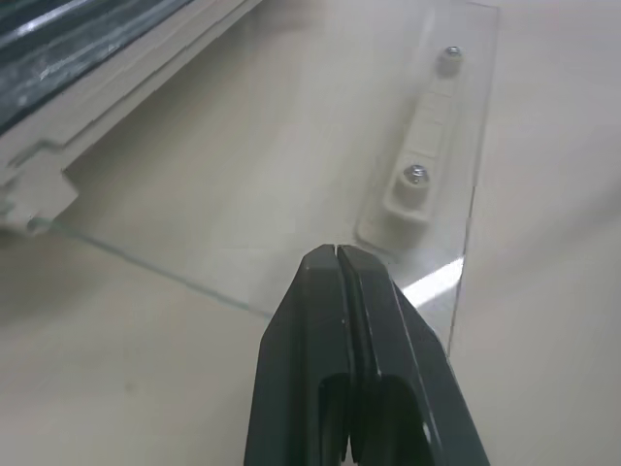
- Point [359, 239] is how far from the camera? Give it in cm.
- 13.0 cm
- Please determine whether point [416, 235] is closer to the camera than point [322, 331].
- no
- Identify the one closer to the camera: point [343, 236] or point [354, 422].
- point [354, 422]
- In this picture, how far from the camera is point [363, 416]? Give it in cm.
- 6.1 cm
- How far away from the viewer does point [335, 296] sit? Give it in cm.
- 7.0 cm
